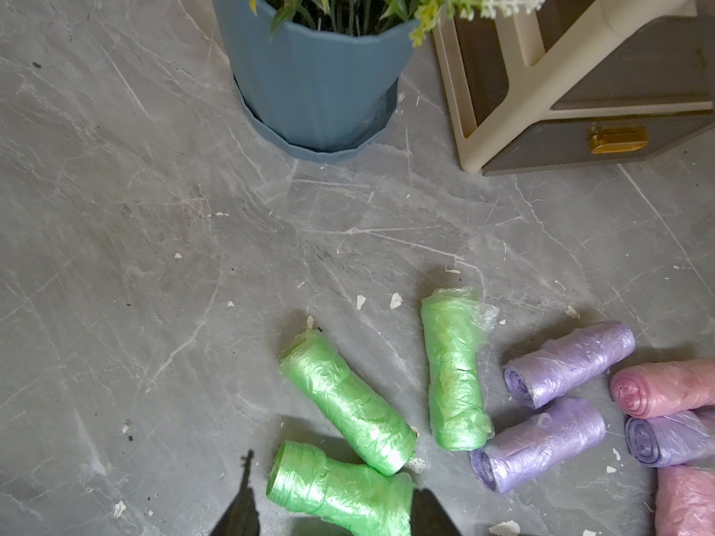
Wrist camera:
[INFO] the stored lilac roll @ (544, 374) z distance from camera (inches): 10.5
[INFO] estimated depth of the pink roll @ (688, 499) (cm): 28.3
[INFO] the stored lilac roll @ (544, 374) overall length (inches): 4.1
